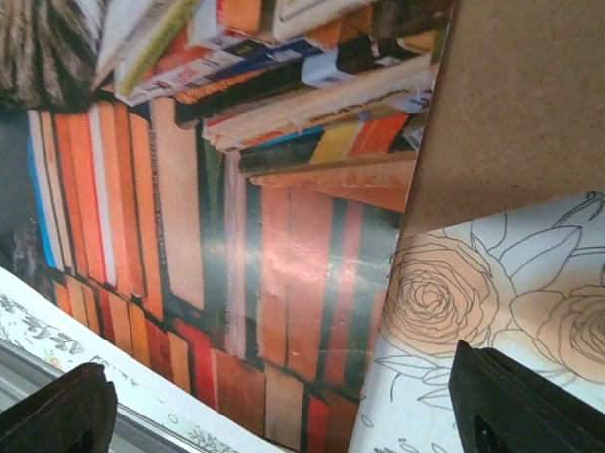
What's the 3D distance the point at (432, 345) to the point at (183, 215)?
100 mm or so.

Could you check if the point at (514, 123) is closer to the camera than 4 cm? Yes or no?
no

